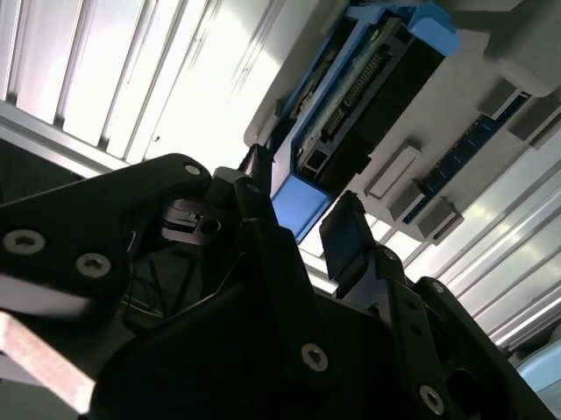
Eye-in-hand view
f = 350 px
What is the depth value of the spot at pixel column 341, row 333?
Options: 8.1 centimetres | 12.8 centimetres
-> 8.1 centimetres
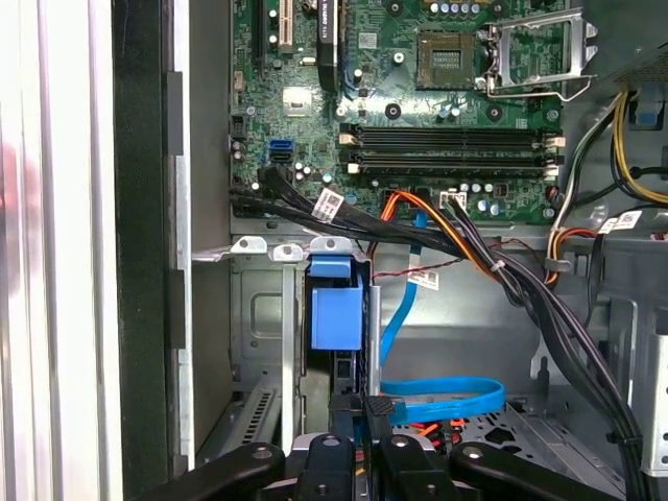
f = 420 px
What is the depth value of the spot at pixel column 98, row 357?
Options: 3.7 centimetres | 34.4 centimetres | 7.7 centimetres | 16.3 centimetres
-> 34.4 centimetres
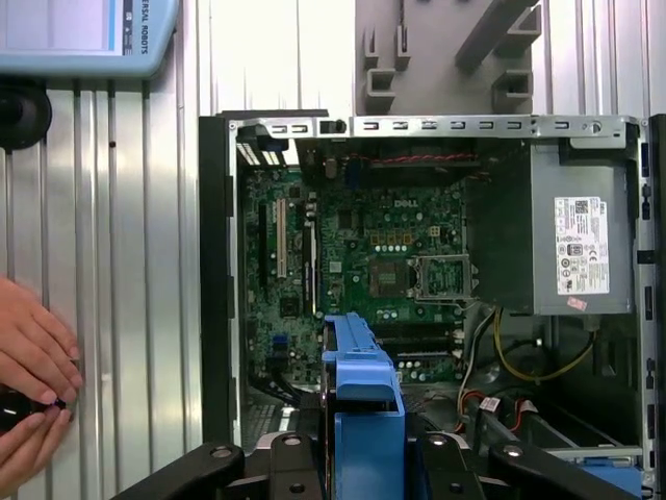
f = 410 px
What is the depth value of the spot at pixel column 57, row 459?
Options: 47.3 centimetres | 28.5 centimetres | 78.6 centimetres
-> 47.3 centimetres
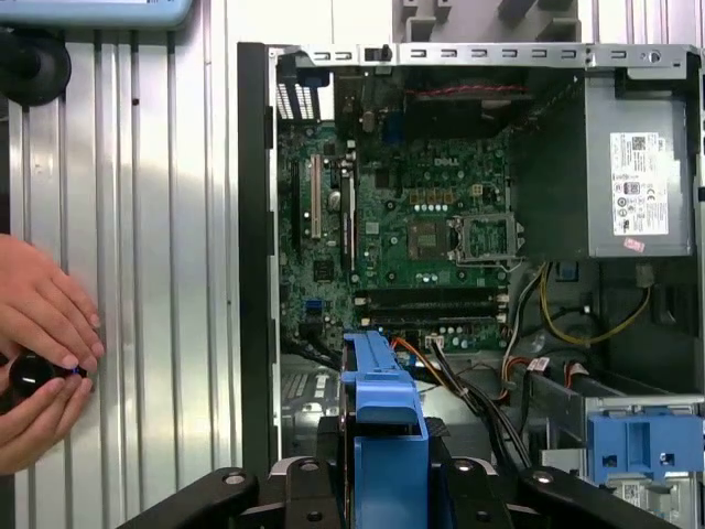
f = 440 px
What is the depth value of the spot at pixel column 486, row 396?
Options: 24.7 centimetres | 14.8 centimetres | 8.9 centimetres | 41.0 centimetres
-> 41.0 centimetres
